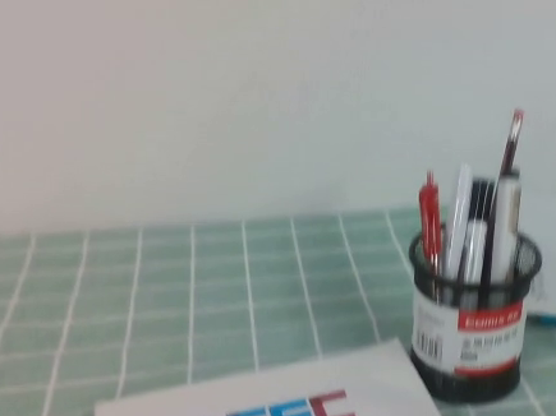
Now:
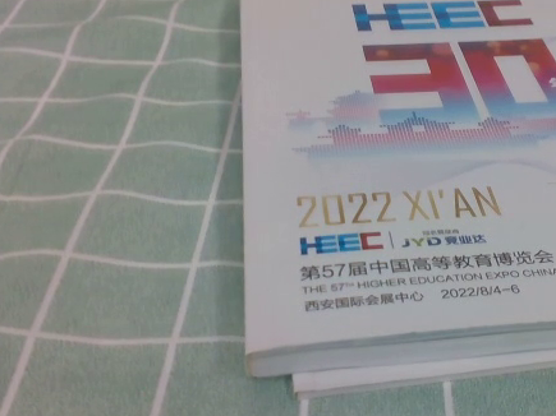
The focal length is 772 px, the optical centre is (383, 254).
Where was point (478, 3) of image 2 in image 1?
[309, 400]
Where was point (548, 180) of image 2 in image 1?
out of view
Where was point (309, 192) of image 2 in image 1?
out of view
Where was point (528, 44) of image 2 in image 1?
out of view
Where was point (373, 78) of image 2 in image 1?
out of view
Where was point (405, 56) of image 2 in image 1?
out of view
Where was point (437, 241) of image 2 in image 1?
out of view
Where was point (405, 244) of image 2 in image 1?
out of view
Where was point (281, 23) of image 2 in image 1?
out of view
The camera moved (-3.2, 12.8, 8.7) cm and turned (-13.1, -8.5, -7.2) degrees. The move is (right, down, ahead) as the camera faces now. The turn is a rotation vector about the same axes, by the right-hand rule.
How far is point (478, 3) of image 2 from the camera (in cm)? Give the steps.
Match in image 1: (309, 400)
Lens distortion: small
Corrected for the turn = (309, 400) rotated by (13.1, 8.5, 7.2) degrees = (418, 219)
Disparity in y = 219 - 3 = 216 px
Pixels from centre = 219 - 254 = -35 px
Depth = (focal length × move down - pixels from centre × move ahead) / disparity = (772 × 12.8 - (-35) × 8.7) / 216 = (9881.6 - (-304.5)) / 216 = 10186.1 / 216 = 47.2 cm
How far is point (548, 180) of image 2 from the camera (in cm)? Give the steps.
Match in image 1: out of view, so can't triangulate
Depth ≈ 34.1 cm
